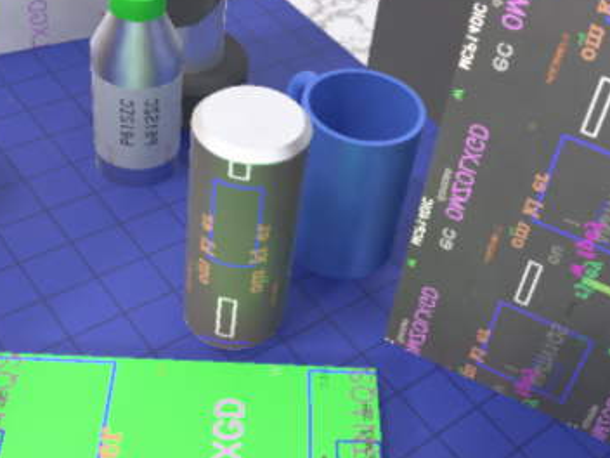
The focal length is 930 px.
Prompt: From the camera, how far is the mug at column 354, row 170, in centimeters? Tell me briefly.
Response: 47.1 centimetres or so.

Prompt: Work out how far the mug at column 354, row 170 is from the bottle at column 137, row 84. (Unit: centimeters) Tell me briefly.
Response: approx 13.1 centimetres

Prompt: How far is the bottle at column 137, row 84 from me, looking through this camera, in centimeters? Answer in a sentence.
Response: It's about 50.9 centimetres away.

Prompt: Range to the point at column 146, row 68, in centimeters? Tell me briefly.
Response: 50.3 centimetres, roughly.

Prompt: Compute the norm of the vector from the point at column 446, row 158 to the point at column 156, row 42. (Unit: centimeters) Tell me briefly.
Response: Approximately 18.5 centimetres.

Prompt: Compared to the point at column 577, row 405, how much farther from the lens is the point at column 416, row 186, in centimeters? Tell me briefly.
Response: 13.1 centimetres farther.

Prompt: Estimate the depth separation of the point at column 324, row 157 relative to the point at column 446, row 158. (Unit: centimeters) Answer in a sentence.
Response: The point at column 324, row 157 is 6.7 centimetres farther back.

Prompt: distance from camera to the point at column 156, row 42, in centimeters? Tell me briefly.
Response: Close to 50.2 centimetres.

